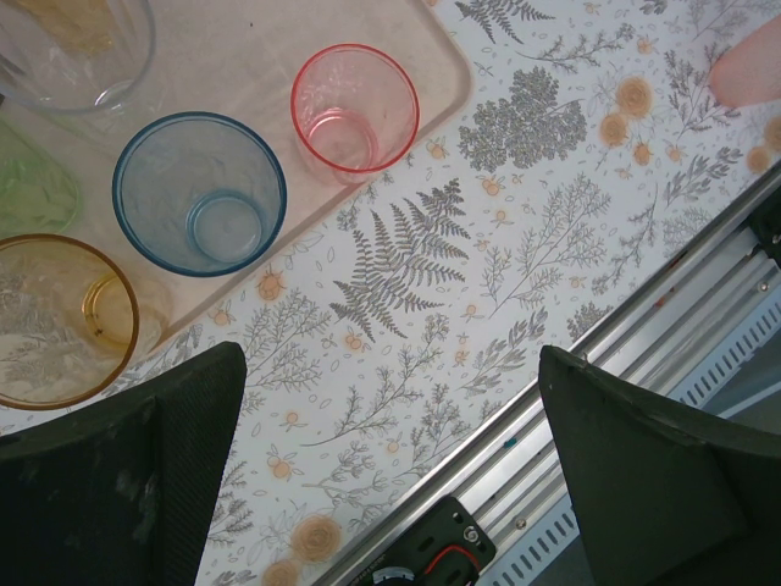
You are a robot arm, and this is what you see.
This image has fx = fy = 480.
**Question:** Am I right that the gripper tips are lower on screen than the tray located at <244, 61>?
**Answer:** Yes.

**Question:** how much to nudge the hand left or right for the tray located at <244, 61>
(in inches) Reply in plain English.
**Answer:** Should be 4.6 inches left.

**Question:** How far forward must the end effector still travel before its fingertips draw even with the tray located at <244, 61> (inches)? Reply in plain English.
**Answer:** 11.8 inches.

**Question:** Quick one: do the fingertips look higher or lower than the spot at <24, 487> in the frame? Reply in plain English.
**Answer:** In the frame, the fingertips appear higher than the spot at <24, 487>.

